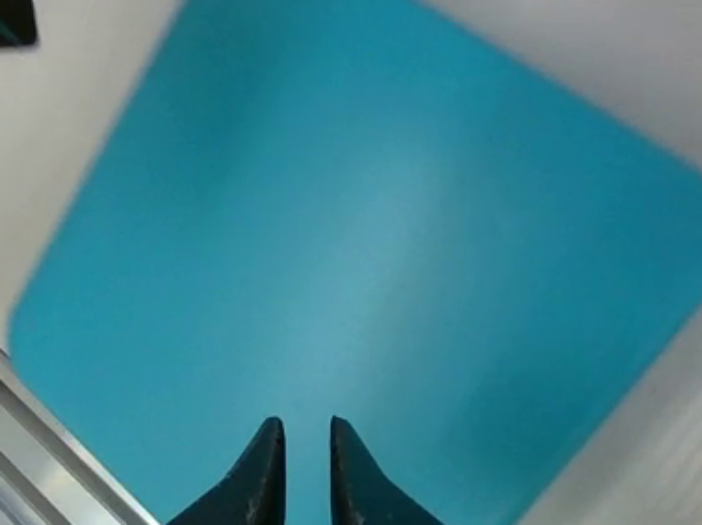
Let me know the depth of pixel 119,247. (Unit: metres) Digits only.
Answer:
0.242
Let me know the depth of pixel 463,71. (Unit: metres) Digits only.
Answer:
0.208
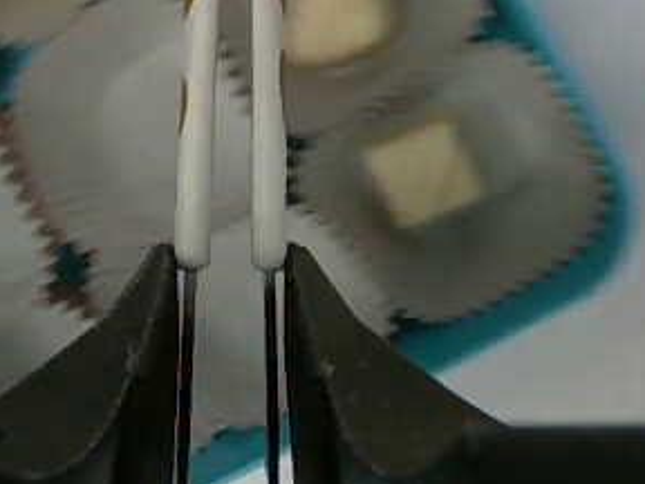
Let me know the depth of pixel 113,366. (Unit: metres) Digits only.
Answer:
0.094
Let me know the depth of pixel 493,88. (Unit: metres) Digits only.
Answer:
0.238
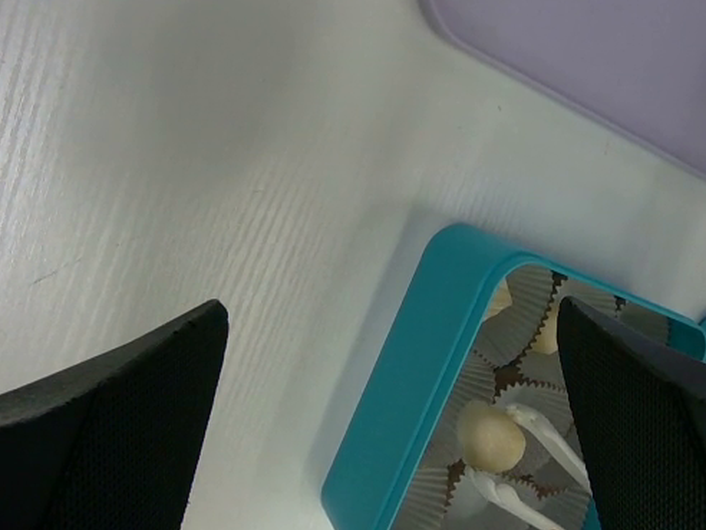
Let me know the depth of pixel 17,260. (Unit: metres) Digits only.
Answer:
0.224
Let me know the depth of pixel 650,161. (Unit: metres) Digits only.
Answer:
0.342
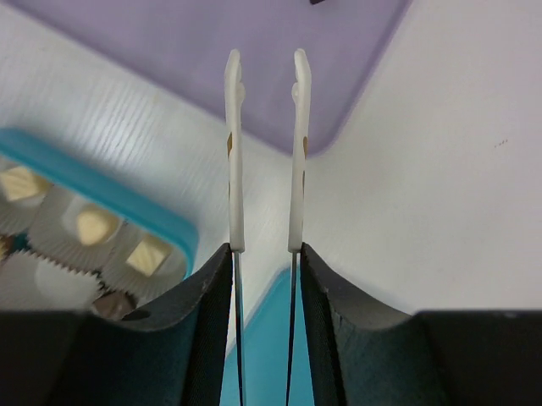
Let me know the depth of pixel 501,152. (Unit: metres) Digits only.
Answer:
0.311
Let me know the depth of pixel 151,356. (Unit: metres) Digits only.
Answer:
0.049
